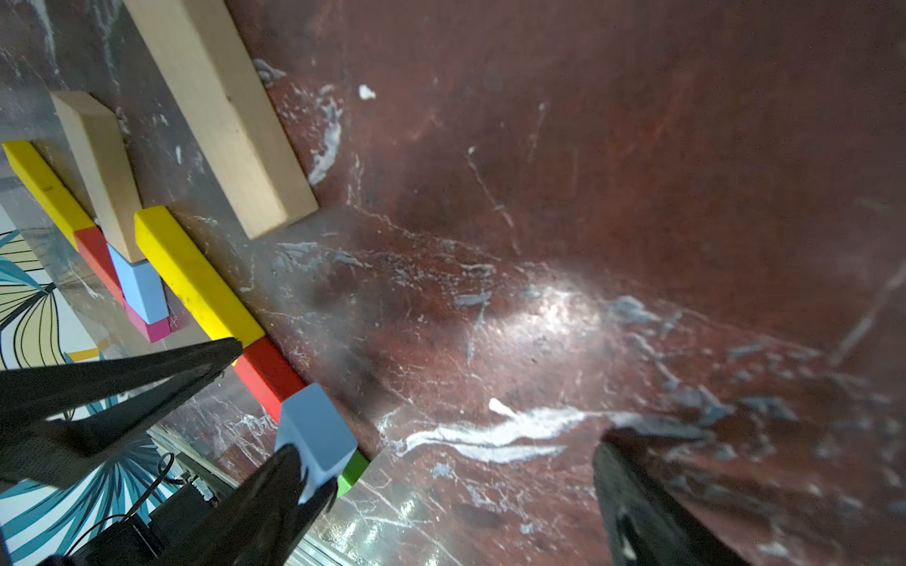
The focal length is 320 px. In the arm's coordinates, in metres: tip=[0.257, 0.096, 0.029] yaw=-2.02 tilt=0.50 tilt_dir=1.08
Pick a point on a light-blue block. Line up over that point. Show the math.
Light-blue block: pixel (313, 427)
Going straight down, the gripper lands at: (480, 402)
Error right in the picture ≈ -0.050 m
Error up in the picture ≈ -0.007 m
Picture right, in the arm's axes = (cos(yaw), sin(yaw)) = (cos(-2.02), sin(-2.02)) = (-0.434, -0.901)
Picture up, in the arm's axes = (-sin(yaw), cos(yaw)) = (0.901, -0.434)
Move = error right * picture right + error up * picture up = -0.050 * (-0.434, -0.901) + (-0.007) * (0.901, -0.434) = (0.015, 0.048) m
Goal = tip + move = (0.257, 0.096) + (0.015, 0.048) = (0.272, 0.144) m
Distance to move = sqrt(0.015^2 + 0.048^2) = 0.050 m
Lined up before moving (within 0.02 m)? 0.050 >= 0.02, so no
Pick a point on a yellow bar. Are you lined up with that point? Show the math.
Yellow bar: pixel (224, 319)
Going straight down, the gripper lands at: (480, 402)
Error right in the picture ≈ -0.144 m
Error up in the picture ≈ -0.006 m, ignoring height (the point only appears above the landing spot because of the viewpoint)
Picture right, in the arm's axes = (cos(yaw), sin(yaw)) = (cos(-2.02), sin(-2.02)) = (-0.434, -0.901)
Picture up, in the arm's axes = (-sin(yaw), cos(yaw)) = (0.901, -0.434)
Move = error right * picture right + error up * picture up = -0.144 * (-0.434, -0.901) + (-0.006) * (0.901, -0.434) = (0.057, 0.132) m
Goal = tip + move = (0.257, 0.096) + (0.057, 0.132) = (0.314, 0.228) m
Distance to move = sqrt(0.057^2 + 0.132^2) = 0.144 m
Lined up (within 0.02 m)? 0.144 >= 0.02, so no
